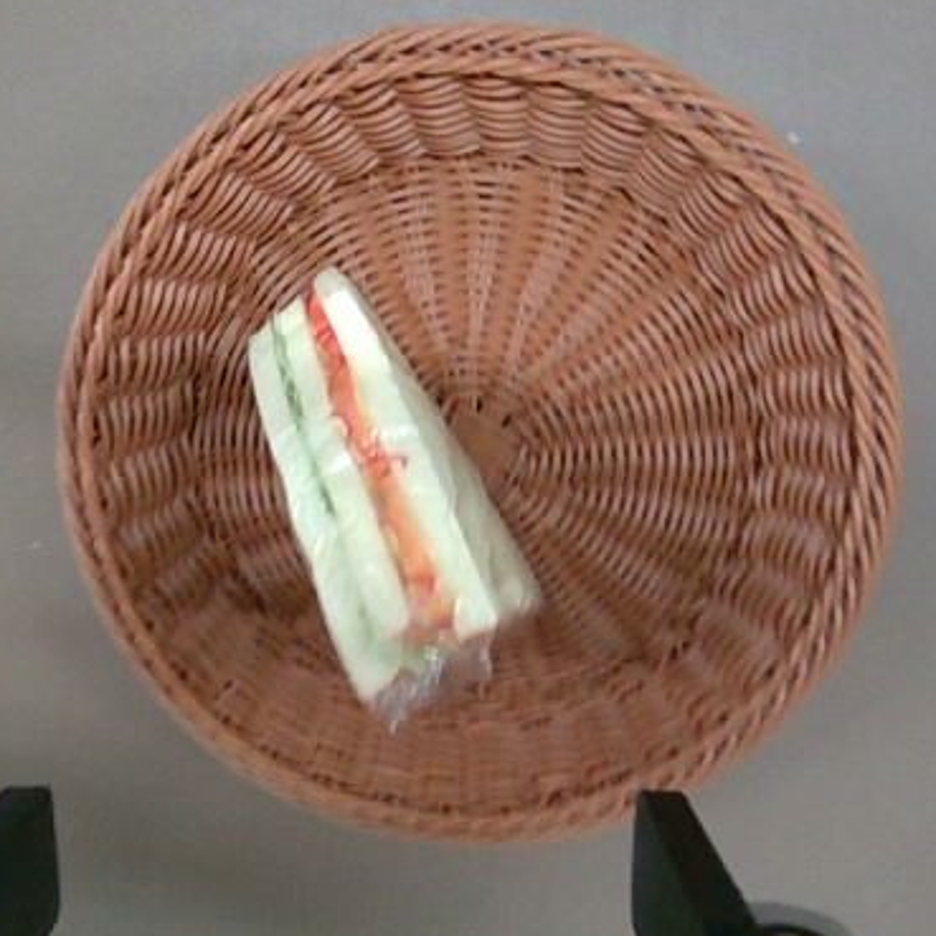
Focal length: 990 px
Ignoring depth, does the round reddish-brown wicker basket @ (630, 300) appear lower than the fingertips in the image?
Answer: No
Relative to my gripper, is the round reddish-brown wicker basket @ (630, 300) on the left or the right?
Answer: Right
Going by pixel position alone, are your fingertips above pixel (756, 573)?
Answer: No
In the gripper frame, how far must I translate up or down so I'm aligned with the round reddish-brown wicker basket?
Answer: Up by 8.8 centimetres
